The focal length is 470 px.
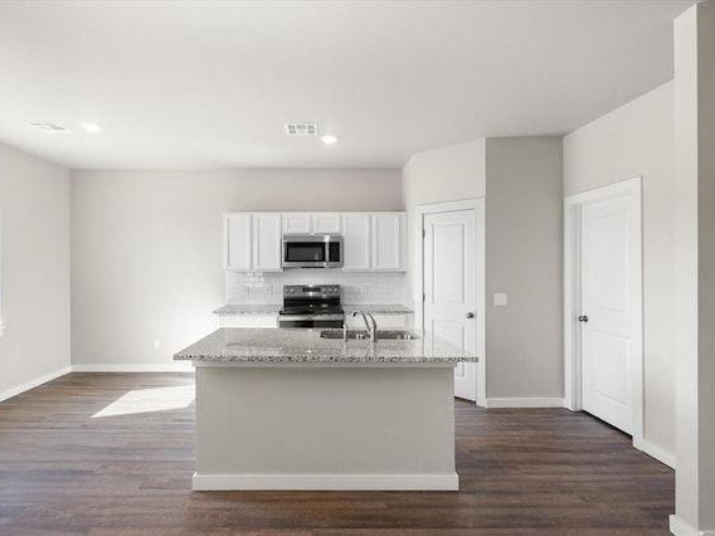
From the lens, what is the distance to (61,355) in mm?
5726

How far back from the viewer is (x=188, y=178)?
596cm

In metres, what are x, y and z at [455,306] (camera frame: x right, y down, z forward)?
(1.01, 0.40, 4.86)

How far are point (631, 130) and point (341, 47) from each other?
2424mm

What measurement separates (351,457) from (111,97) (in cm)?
304

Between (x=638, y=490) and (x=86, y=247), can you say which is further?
(x=86, y=247)

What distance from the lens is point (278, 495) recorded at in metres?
2.80

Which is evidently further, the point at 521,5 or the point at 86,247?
the point at 86,247

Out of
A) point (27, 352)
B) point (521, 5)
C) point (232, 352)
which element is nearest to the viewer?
point (521, 5)

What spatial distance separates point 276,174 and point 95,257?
8.44 feet

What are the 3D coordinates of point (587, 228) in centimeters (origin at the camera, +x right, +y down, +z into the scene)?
(211, -36, 432)

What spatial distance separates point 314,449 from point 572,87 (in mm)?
3037

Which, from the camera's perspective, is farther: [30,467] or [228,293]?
[228,293]

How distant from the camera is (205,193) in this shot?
235 inches

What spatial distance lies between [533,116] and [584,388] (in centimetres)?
252

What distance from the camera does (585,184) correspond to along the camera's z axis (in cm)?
421

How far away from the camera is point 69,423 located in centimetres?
400

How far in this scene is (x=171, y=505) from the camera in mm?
2665

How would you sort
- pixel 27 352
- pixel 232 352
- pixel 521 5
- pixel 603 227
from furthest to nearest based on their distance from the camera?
pixel 27 352
pixel 603 227
pixel 232 352
pixel 521 5

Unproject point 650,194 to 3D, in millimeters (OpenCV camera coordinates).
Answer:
(2145, -540, 3469)

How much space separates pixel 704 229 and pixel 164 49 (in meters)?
3.00

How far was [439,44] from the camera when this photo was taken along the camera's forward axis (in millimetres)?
2641

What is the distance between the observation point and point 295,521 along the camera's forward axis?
98.8 inches
